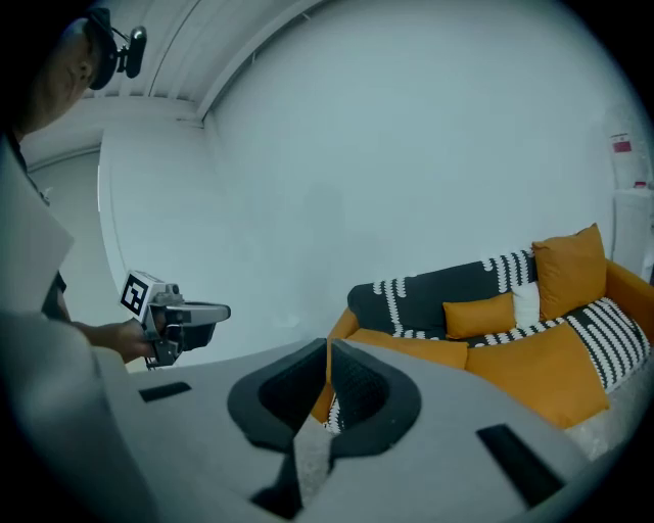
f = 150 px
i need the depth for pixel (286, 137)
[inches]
32.9
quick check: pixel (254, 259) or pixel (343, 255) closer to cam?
pixel (343, 255)
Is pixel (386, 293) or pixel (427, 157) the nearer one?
pixel (427, 157)
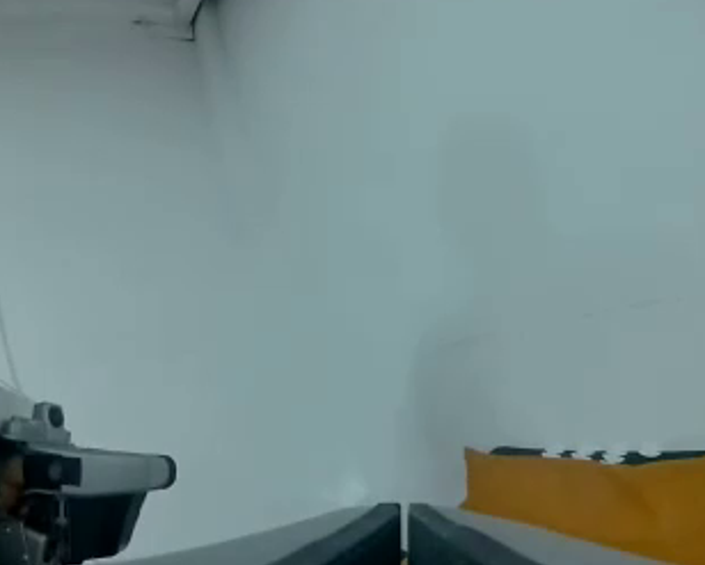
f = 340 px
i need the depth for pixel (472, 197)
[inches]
28.1
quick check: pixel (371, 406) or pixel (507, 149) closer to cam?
pixel (507, 149)
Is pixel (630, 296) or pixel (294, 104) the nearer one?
pixel (630, 296)
